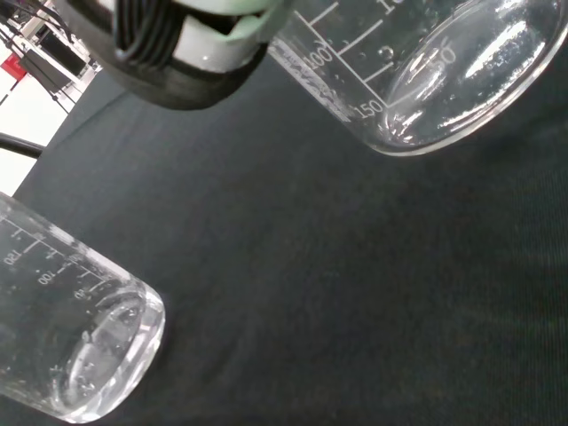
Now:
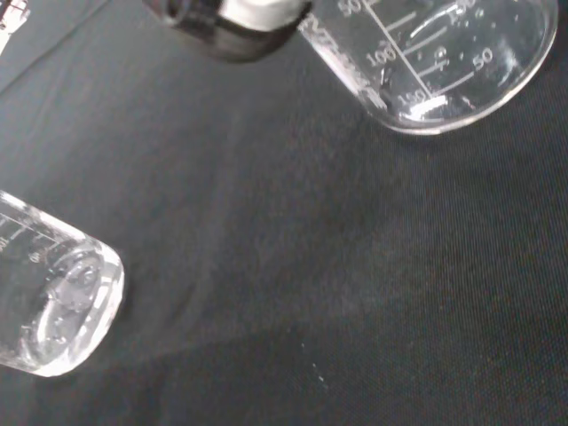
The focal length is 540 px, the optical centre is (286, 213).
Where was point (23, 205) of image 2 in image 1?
[71, 240]
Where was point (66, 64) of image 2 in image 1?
[141, 105]
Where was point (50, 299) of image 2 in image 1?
[85, 342]
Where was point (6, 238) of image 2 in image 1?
[53, 272]
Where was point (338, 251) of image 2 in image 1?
[400, 325]
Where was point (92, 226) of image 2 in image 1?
[142, 267]
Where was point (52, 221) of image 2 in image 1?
[100, 259]
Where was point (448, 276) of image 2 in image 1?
[535, 374]
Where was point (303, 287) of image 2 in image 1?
[355, 362]
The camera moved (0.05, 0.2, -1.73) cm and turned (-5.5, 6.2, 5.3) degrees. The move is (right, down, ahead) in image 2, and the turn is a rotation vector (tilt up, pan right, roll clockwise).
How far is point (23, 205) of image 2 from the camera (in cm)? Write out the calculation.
Same point in image 1: (71, 240)
Lens distortion: small
With the camera's turn undone = (71, 240) rotated by (5.5, -6.2, -5.3) degrees = (2, 212)
Shift in x = 2 - 23 = -21 px
Pixels from centre = 2 - 286 = -284 px
Depth = (focal length · move right - pixels from centre · move ahead) / shift = (540 · 0.05 - (-284) · (-1.73)) / (-21) = (27 - 491.32) / (-21) = -464.32 / (-21) = 22.1 cm
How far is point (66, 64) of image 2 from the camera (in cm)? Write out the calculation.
Same point in image 1: (141, 105)
Lens distortion: small
With the camera's turn undone = (141, 105) rotated by (5.5, -6.2, -5.3) degrees = (59, 62)
Shift in x = 59 - 66 = -7 px, too small to triangulate
Estimated depth ≈ 48.1 cm
